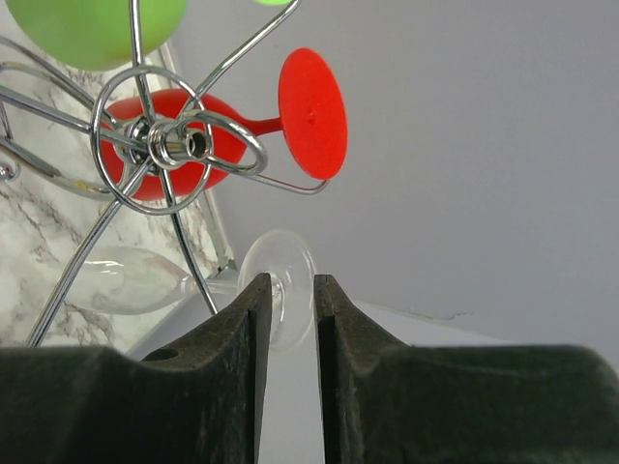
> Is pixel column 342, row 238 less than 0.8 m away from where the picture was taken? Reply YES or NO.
YES.
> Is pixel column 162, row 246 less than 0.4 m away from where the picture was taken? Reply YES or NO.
NO.
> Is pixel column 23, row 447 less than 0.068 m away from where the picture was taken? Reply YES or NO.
YES.
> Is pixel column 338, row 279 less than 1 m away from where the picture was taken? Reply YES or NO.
YES.
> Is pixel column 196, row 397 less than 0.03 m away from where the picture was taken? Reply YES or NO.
NO.
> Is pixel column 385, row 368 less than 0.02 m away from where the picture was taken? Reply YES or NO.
NO.
